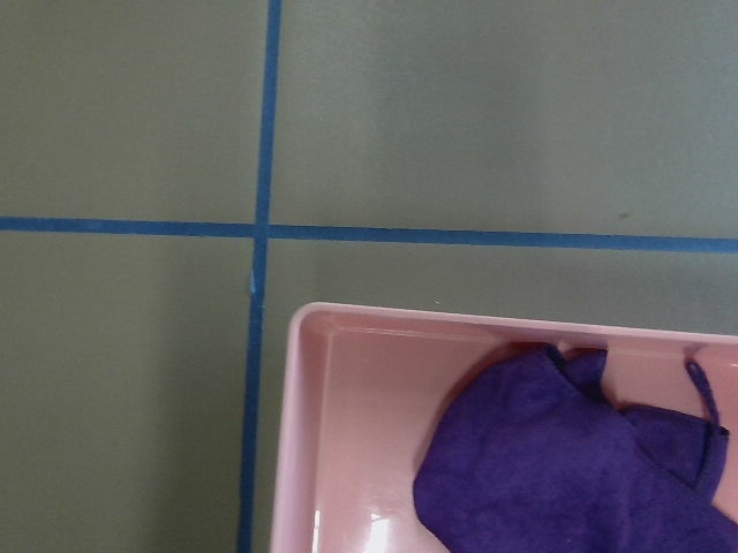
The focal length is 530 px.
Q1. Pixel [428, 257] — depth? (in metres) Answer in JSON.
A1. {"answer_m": 0.383}

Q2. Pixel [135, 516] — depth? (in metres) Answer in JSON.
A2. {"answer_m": 0.365}

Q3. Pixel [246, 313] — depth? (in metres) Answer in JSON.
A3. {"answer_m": 0.380}

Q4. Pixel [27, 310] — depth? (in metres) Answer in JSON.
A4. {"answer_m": 0.382}

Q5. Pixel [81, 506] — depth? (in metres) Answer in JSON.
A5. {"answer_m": 0.366}

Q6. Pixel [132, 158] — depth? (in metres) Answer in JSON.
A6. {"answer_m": 0.394}

